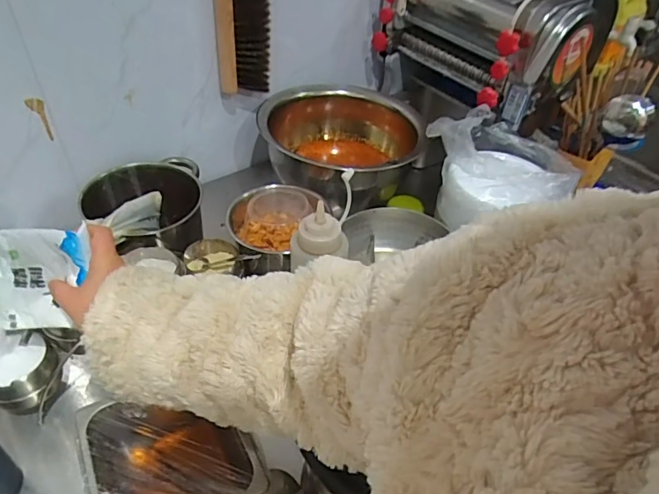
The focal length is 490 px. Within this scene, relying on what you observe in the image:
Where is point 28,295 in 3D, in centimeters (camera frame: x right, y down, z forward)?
(-31.9, 5.2, 51.3)

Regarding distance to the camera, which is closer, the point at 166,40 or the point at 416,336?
the point at 416,336

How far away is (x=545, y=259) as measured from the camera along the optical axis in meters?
0.19

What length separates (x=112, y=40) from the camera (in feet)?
2.56

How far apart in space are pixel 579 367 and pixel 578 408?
0.57 inches

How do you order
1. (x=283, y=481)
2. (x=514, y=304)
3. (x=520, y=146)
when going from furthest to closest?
(x=520, y=146)
(x=283, y=481)
(x=514, y=304)

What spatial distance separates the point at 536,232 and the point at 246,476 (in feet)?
1.24

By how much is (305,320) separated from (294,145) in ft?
2.35

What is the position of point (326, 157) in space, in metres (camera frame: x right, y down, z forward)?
(-0.007, -0.184, 1.022)

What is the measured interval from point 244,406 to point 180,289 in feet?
0.41

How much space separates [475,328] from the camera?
19.9 cm

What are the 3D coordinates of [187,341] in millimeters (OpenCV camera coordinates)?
(-114, 77, 388)

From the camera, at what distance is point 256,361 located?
0.35 m

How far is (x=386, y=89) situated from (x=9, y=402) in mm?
952

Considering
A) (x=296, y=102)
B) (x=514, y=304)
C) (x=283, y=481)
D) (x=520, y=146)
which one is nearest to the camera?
(x=514, y=304)

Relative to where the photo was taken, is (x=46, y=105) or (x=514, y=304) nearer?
(x=514, y=304)

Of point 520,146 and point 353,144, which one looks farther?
point 353,144

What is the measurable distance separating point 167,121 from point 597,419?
86.9 cm

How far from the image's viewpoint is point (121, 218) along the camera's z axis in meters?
0.69

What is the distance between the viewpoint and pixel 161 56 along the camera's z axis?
2.706 feet

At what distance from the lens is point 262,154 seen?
1.03 meters

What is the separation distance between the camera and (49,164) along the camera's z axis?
783 mm

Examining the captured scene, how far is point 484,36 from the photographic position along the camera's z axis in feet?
2.89
